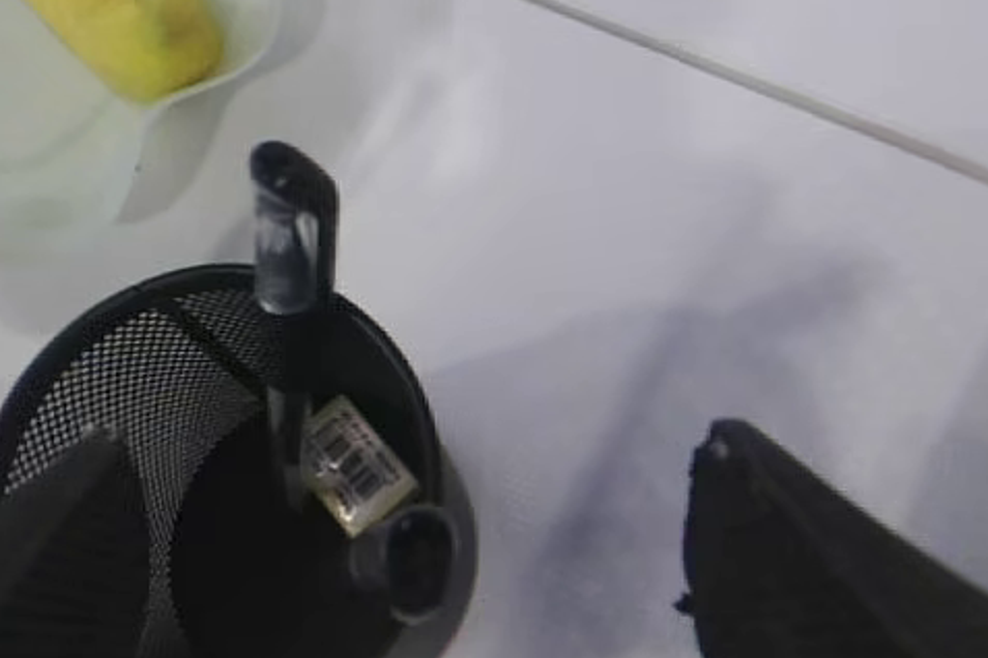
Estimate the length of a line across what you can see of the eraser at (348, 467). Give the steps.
Physical span ~ 2.1 cm
Opposite edges: (316, 494), (382, 440)
Apparent span = sqrt((382 - 316)**2 + (494 - 440)**2) = 85 px
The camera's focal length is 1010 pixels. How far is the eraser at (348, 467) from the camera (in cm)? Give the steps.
Distance from the camera = focal length * physical span / apparent span = 1010 * 2.1 / 85 = 25.0 cm
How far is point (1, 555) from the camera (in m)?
0.088
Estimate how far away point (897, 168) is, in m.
0.283
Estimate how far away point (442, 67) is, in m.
0.320
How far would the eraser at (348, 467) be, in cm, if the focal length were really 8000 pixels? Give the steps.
Distance from the camera = focal length * physical span / apparent span = 8000 * 2.1 / 85 = 197.6 cm
